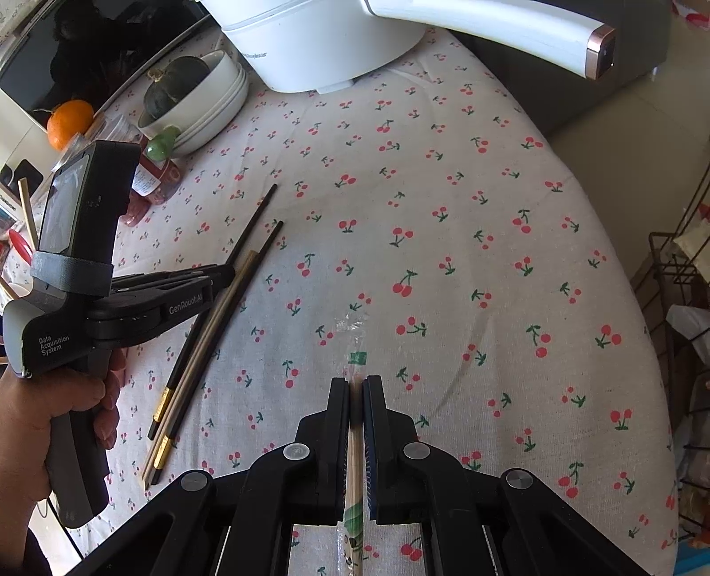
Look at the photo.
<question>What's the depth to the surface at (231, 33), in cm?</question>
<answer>24.2 cm.</answer>
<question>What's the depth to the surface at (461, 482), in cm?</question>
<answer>6.5 cm.</answer>
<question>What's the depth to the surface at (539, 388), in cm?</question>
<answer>14.8 cm.</answer>
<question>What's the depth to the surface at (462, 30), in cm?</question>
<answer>17.0 cm.</answer>
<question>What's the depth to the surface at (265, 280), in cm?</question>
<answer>24.2 cm.</answer>
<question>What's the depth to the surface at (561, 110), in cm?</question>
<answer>47.4 cm.</answer>
